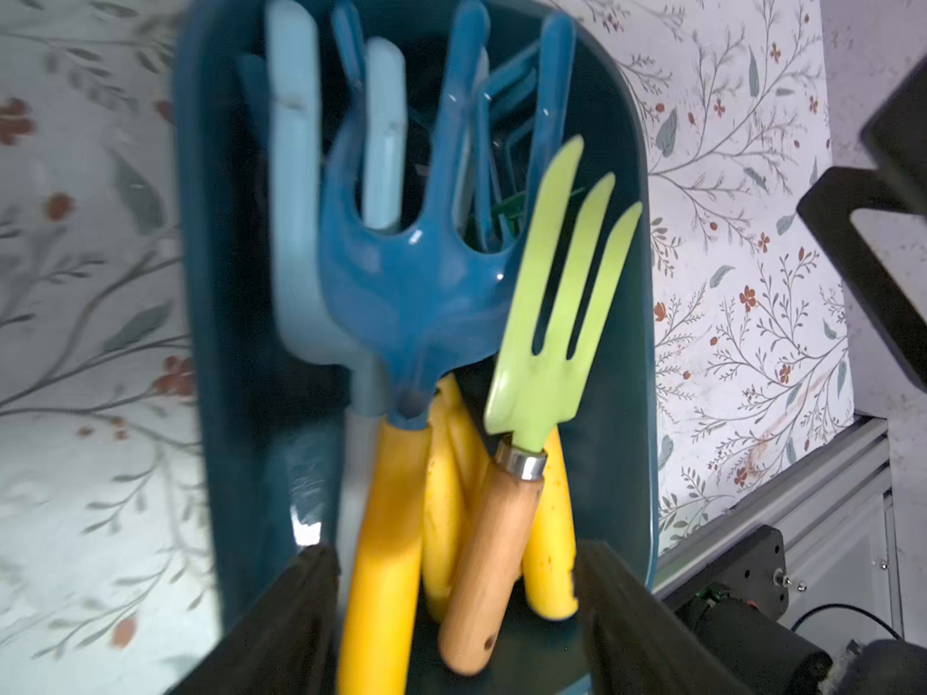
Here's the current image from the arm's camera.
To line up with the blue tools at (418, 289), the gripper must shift left.
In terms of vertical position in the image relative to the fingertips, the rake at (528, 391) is further up.
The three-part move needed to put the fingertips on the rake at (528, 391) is 1 inch right, 0 inches up and 2 inches forward.
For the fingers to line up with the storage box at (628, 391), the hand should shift 3 inches right.
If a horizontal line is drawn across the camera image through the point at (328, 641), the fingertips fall above it.
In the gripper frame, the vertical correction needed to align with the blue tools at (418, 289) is 2 inches up.
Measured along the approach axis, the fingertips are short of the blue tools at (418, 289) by 2 inches.
